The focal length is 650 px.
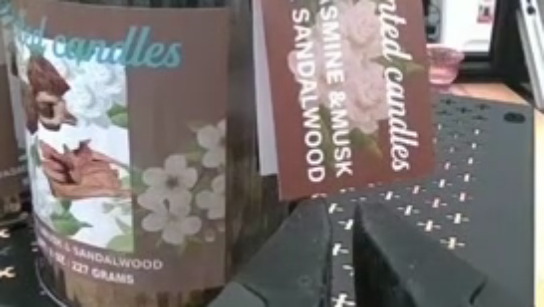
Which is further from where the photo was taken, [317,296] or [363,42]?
[363,42]

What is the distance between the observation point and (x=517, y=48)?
31.78 inches

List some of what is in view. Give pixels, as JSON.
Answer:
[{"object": "tray", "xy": [345, 254]}]

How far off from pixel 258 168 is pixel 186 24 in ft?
0.122

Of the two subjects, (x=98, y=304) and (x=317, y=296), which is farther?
(x=98, y=304)

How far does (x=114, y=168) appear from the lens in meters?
0.141

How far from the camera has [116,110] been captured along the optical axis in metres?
0.135

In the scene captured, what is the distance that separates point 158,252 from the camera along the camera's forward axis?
147 mm

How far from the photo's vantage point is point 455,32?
858mm

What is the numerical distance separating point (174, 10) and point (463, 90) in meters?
0.720

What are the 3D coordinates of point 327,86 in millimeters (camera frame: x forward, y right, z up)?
(132, 11, 14)

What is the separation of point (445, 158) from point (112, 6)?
164mm

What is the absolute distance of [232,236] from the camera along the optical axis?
15.0 centimetres

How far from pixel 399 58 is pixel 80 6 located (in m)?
0.066

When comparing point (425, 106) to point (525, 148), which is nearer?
point (425, 106)

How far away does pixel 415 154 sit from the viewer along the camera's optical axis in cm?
13.9

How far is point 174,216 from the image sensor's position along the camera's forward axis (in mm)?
144

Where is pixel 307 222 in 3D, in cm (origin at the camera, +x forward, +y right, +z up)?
(9.4, 0.5, -1.0)
